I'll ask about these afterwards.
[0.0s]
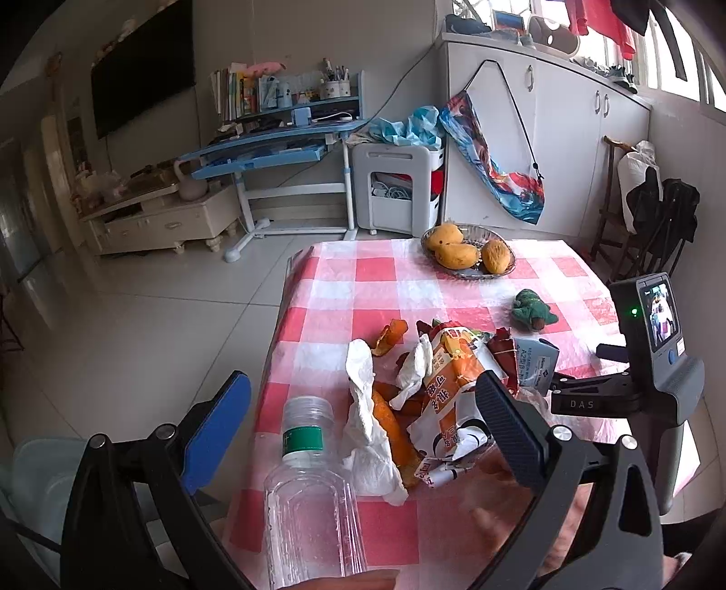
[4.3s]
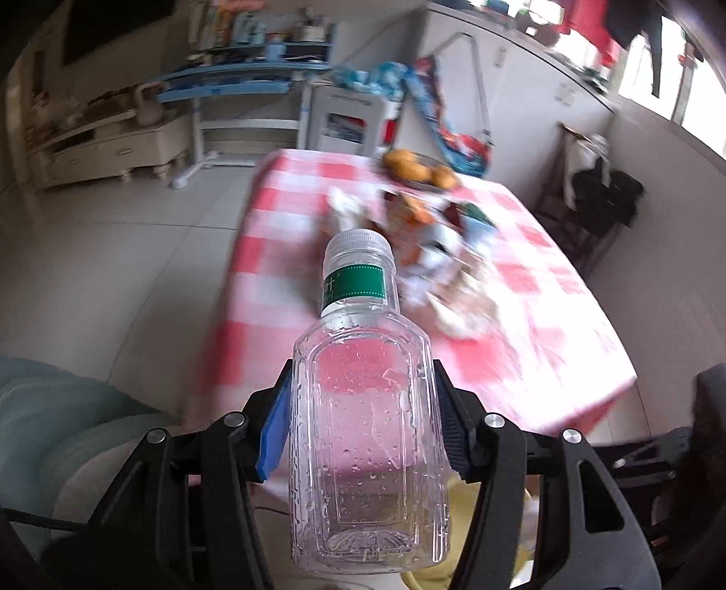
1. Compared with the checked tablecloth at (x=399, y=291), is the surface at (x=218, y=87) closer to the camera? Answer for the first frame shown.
nope
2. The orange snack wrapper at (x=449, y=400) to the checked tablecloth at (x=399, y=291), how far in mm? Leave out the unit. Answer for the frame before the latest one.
200
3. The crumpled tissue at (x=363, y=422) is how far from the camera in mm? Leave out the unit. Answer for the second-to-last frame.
168
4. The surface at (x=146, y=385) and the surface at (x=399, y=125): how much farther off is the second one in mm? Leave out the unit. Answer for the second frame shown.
606
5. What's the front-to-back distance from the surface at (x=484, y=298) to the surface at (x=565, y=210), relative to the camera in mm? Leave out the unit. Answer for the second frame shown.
834
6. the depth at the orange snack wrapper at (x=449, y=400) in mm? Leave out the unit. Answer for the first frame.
178
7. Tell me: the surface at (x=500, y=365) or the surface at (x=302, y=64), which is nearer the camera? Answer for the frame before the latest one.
surface at (x=500, y=365)
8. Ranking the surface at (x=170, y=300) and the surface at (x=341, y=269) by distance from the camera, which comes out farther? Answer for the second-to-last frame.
surface at (x=170, y=300)
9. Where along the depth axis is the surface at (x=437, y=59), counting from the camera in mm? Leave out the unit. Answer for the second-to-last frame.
936
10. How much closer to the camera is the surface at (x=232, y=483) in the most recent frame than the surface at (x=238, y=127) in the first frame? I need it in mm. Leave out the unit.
1063
